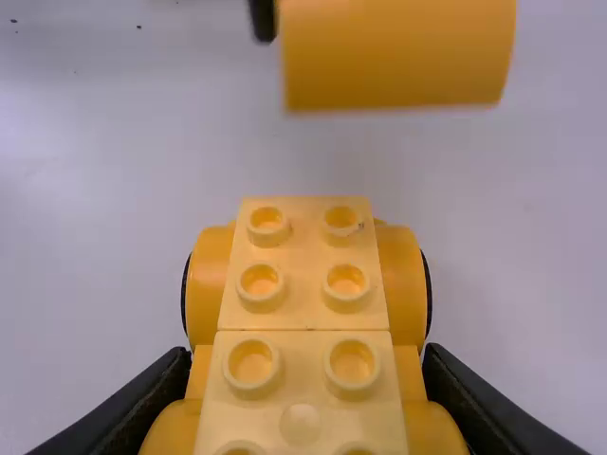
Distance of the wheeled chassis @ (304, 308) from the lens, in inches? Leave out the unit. 2.8
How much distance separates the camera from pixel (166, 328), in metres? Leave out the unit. 0.113
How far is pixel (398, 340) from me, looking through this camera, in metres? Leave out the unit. 0.082
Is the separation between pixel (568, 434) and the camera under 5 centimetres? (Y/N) N
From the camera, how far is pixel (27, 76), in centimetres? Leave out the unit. 23.0
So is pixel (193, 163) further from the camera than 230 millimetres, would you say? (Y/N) N
